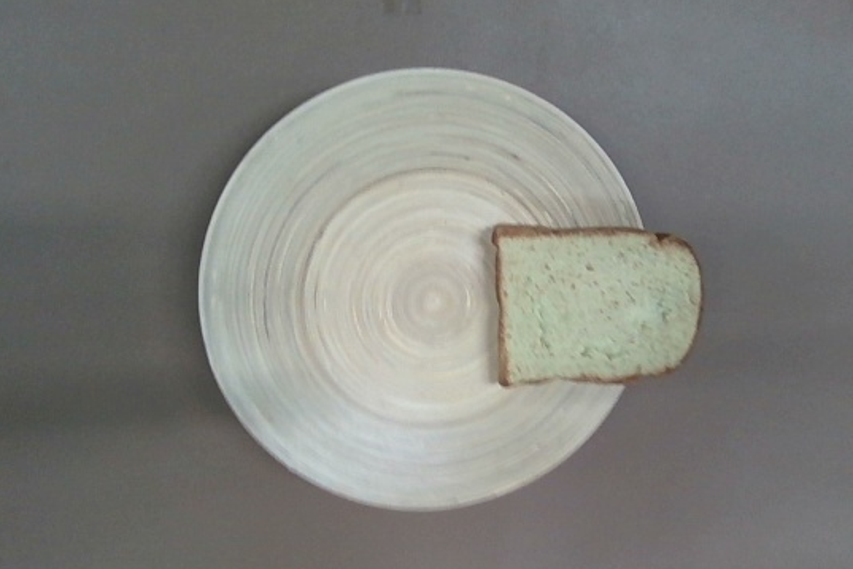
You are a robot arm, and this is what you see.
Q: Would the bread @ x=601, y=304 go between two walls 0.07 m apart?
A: no
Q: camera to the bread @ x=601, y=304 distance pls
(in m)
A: 0.429
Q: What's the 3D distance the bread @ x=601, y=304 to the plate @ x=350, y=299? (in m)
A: 0.174
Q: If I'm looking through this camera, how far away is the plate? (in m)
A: 0.425
